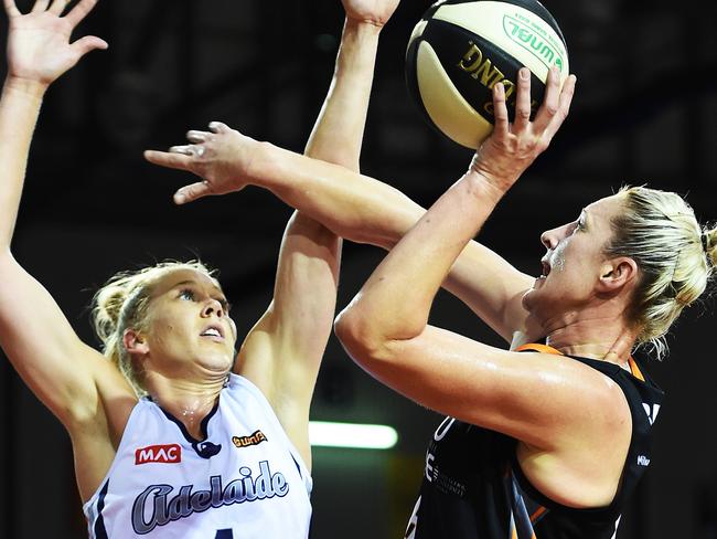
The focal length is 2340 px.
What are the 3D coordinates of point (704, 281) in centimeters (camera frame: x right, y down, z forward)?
(67, 2, 455)

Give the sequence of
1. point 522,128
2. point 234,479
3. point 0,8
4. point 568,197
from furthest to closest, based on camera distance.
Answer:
point 568,197 > point 0,8 > point 234,479 > point 522,128

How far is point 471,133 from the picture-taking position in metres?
4.45

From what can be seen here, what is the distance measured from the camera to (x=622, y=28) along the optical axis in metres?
15.5

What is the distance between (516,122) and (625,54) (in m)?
11.6

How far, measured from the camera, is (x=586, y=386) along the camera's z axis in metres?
4.21

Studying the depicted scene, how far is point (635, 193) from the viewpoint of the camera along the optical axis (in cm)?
457

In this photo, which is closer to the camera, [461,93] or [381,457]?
[461,93]

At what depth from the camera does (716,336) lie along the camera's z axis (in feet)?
50.1

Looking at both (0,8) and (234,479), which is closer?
(234,479)

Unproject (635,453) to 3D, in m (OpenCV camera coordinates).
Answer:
(0.52, 0.34, 4.37)

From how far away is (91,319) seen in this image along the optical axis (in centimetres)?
1199

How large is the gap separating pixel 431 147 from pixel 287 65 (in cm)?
111

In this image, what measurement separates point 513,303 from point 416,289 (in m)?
1.13

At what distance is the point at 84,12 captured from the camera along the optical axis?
5270 mm

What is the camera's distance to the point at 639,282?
443cm

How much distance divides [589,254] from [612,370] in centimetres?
23

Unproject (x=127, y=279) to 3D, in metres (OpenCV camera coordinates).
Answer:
(-0.58, 0.03, 5.91)

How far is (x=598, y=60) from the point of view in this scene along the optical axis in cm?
1540

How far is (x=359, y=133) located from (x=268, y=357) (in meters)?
0.55

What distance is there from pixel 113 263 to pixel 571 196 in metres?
3.21

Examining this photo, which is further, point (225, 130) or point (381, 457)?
point (381, 457)

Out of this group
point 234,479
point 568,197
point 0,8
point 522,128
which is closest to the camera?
point 522,128
